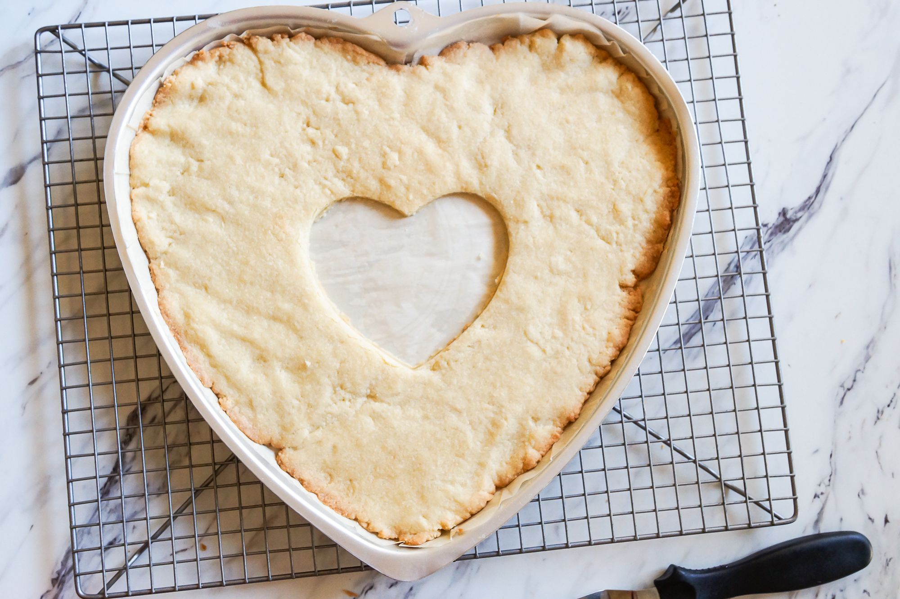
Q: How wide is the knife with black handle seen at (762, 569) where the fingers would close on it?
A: 0.020 meters.
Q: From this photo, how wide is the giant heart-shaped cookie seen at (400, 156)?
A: 0.245 meters.
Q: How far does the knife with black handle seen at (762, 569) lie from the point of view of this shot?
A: 0.473 meters.
